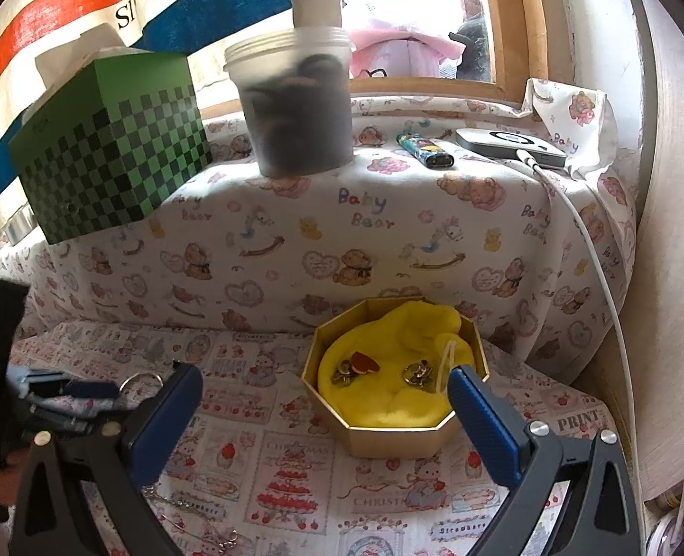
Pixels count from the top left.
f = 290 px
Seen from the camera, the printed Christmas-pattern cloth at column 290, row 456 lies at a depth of 17.0 centimeters.
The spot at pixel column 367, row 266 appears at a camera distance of 21.7 centimeters.
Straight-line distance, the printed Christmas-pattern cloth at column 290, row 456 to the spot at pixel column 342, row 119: 23.7 centimeters.
